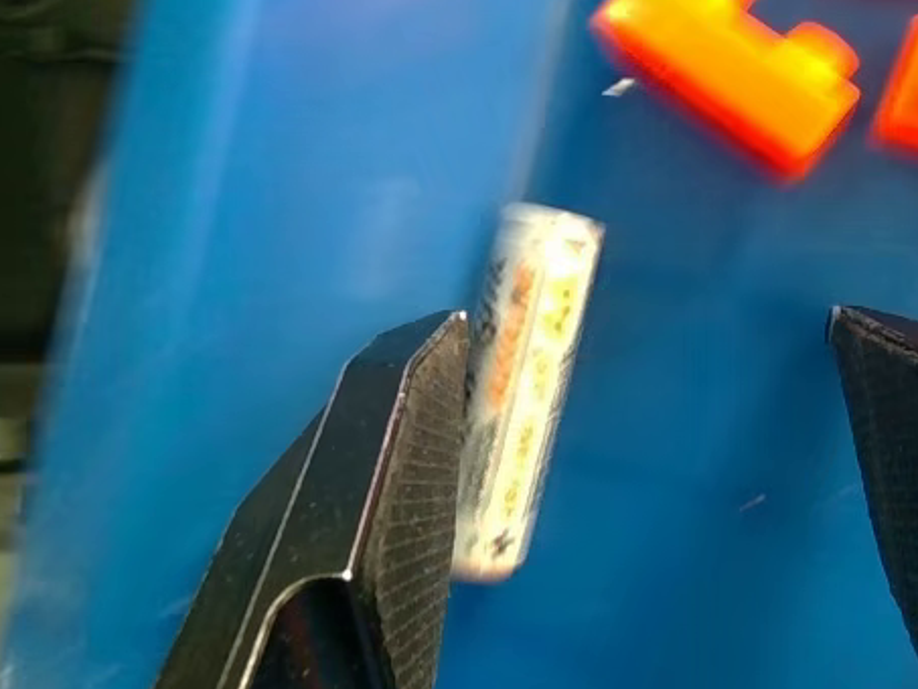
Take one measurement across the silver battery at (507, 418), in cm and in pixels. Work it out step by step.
Actual span ≈ 5.2 cm
Edge pixels: (470, 580), (556, 209)
Span in pixels = √((556 − 470)² + (580 − 209)²) = 381 px
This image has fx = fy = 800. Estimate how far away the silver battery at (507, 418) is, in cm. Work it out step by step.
Depth = focal length × actual span ÷ span in pixels = 800 × 5.2 ÷ 381 = 10.9 cm
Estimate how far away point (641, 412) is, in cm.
11.3
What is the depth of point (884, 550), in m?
0.088
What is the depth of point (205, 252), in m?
0.072
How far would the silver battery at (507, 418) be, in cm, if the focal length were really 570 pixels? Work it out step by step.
Depth = focal length × actual span ÷ span in pixels = 570 × 5.2 ÷ 381 = 7.8 cm
